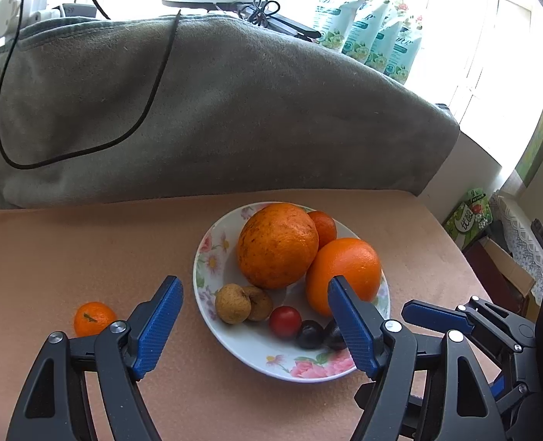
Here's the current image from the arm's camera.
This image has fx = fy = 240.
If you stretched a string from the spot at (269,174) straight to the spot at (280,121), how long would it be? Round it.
approx. 7 centimetres

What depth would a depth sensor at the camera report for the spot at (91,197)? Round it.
approx. 18 centimetres

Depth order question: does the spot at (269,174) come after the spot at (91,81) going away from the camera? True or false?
true

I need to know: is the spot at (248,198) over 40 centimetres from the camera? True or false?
false

